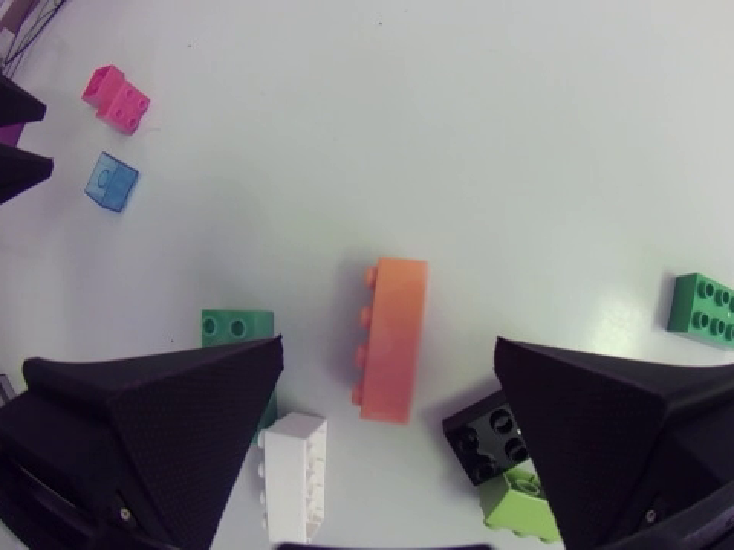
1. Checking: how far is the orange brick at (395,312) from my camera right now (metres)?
0.127 m
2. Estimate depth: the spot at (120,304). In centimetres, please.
18.7 cm
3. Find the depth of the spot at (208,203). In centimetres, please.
18.1 cm
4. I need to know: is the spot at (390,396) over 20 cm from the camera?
no
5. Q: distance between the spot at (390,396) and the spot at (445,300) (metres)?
0.053 m
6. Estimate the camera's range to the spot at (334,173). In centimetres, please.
17.0 cm
